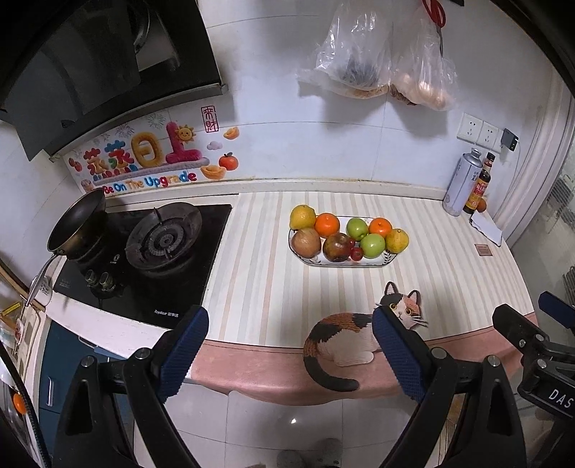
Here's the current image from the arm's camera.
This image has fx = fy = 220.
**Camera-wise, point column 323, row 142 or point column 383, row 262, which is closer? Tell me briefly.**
Point column 383, row 262, it seems.

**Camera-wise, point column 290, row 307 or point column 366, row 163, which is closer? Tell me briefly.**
Point column 290, row 307, it seems.

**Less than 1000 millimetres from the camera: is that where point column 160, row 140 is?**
yes

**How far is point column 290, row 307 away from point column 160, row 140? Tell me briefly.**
Approximately 619 millimetres.

